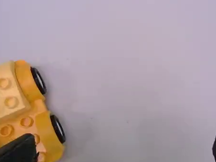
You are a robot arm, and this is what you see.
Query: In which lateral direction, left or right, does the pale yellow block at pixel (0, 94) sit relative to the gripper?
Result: left
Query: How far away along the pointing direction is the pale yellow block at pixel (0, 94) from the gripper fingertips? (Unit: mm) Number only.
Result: 52
